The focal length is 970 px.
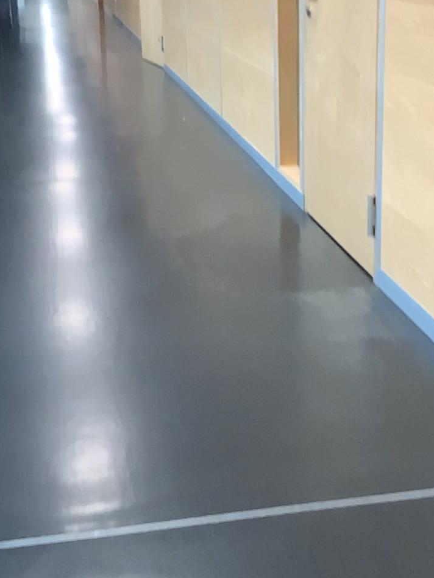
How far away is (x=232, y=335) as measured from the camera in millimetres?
3328

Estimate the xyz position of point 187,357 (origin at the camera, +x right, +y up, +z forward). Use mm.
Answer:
(-95, -217, 3156)

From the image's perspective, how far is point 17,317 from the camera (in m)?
3.50

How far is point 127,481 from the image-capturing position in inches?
97.2

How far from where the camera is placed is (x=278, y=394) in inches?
114

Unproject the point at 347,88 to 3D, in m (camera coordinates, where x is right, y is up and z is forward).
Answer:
(0.53, 0.81, 3.86)

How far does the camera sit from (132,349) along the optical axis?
10.6 feet

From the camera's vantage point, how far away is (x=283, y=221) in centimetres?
463

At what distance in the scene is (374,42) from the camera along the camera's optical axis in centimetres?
348

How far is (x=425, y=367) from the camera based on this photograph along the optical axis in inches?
120

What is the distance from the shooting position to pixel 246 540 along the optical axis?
2235mm
